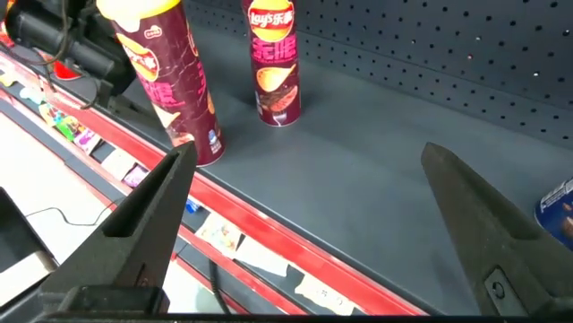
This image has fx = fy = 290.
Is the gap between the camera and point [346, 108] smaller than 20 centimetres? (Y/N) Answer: N
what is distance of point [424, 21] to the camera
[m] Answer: It's roughly 0.389 metres from the lens.
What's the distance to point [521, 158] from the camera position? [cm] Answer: About 38.5 centimetres from the camera.
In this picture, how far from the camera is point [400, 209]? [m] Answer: 0.335 metres from the camera.
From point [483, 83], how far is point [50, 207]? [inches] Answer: The distance is about 68.8 inches.
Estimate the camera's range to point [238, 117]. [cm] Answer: The camera is 44.8 centimetres from point [238, 117].
